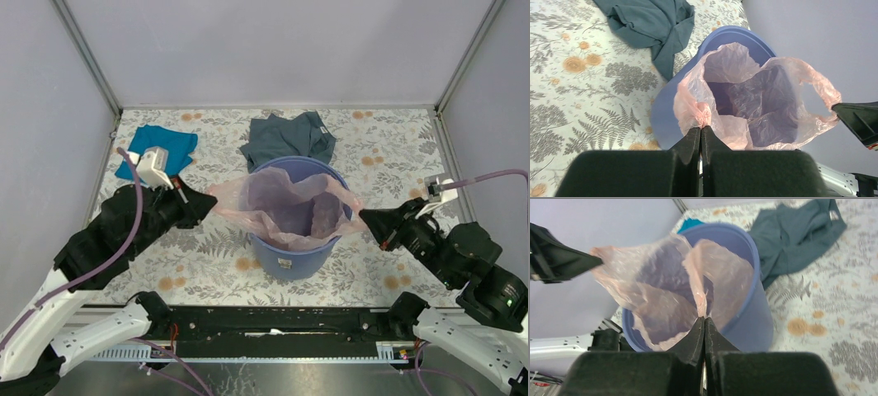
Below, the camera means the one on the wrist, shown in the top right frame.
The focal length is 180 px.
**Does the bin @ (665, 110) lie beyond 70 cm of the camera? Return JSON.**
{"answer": false}

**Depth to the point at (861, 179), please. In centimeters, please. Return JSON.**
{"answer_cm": 53.5}

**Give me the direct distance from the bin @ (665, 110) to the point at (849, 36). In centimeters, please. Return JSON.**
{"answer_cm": 71.3}

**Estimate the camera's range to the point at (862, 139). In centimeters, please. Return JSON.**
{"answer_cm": 30.9}

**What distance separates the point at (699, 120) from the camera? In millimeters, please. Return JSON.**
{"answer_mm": 130}

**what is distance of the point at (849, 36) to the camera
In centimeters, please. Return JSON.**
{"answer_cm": 63.6}

